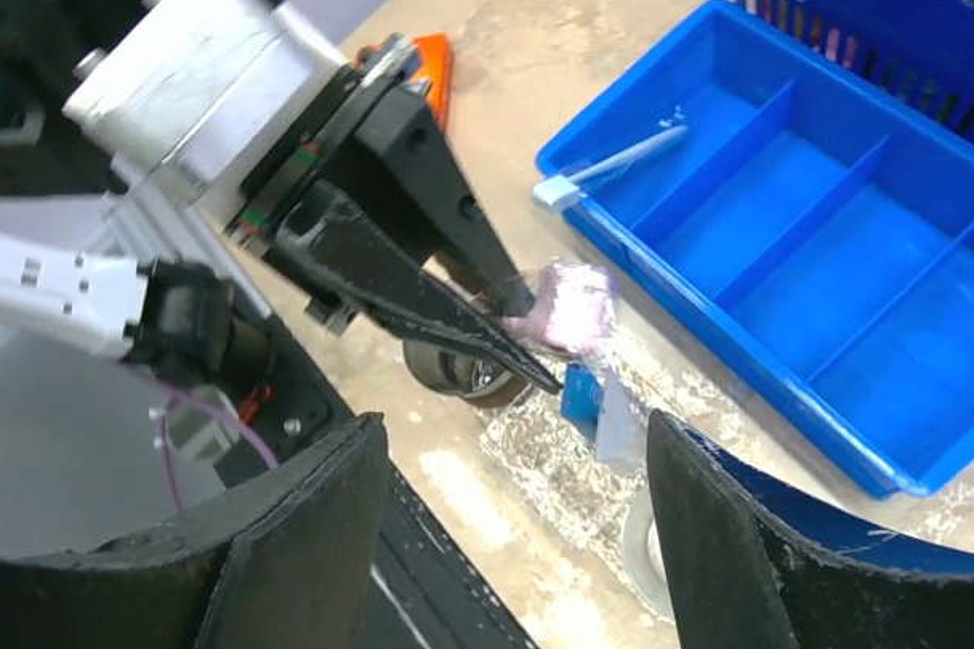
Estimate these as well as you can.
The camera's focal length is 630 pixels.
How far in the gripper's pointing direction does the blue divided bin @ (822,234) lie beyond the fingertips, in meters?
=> 0.298 m along the approach axis.
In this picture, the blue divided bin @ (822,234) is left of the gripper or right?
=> Easy: right.
